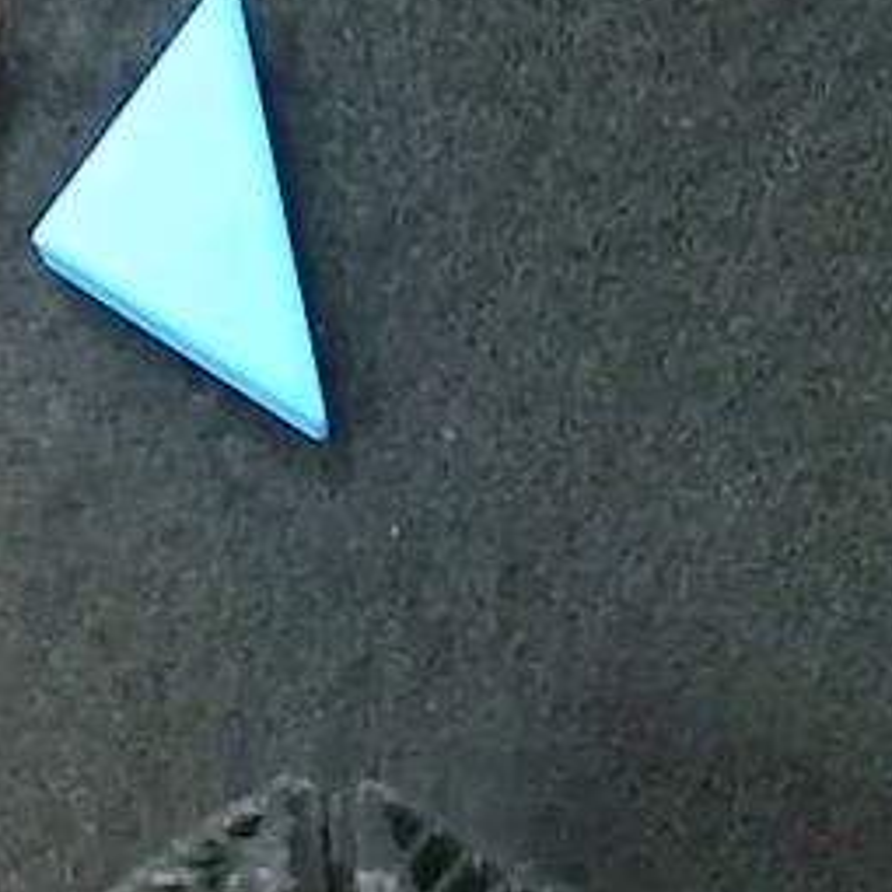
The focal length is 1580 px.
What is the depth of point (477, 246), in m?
0.165
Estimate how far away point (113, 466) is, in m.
0.160
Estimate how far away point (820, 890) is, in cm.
15.9
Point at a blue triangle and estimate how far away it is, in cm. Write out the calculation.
Position in the image: (166, 225)
Edges: (39, 254), (282, 204)
Span in the image = sqrt((282 - 39)^2 + (254 - 204)^2) = 248 px
Actual span ≈ 2.4 cm
Distance = focal length * actual span / span in the image = 1580 * 2.4 / 248 = 15.3 cm
